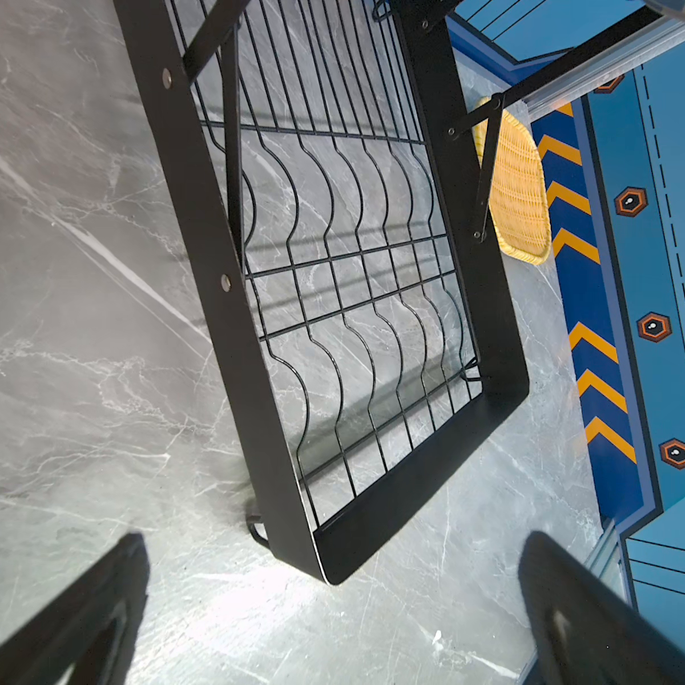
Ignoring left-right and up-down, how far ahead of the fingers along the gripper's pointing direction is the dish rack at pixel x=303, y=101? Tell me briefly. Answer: That'd be 0.294 m.
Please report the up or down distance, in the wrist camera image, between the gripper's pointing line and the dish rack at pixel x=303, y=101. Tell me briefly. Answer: Moving 0.107 m up aligns it.
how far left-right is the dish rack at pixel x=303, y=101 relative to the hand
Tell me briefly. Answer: 0.028 m left.
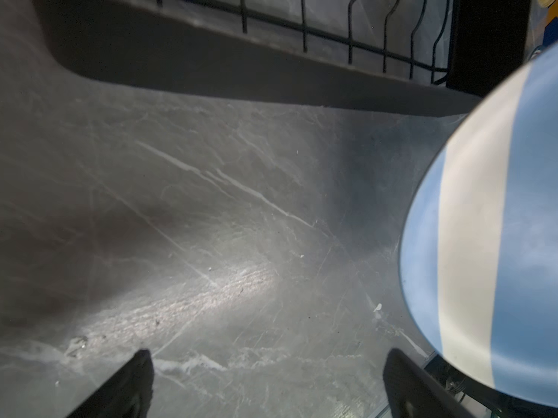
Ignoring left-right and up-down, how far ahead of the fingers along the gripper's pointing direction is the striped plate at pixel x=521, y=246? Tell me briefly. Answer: That'd be 0.044 m.
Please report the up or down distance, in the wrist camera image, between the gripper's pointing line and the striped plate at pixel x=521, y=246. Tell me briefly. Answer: Moving 0.021 m up aligns it.
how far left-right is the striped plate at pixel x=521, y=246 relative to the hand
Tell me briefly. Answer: 0.124 m right.
